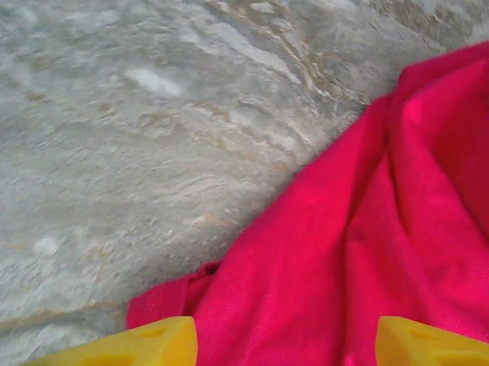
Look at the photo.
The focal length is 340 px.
How far is the red cloth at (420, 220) in front of your fingers, counting only the gripper's forward direction?
Answer:
5.7 inches.
Do you need to move left to be aligned with the red cloth?
Answer:
Nope.
